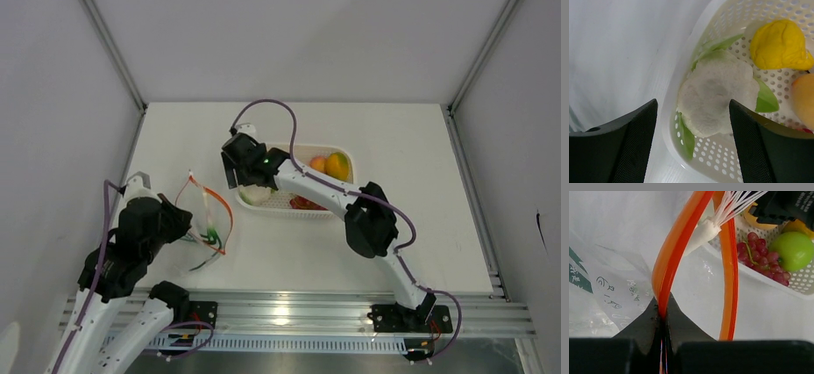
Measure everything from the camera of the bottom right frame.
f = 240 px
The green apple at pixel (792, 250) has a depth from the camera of 46.6 cm.
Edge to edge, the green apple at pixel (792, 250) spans 7.5 cm.
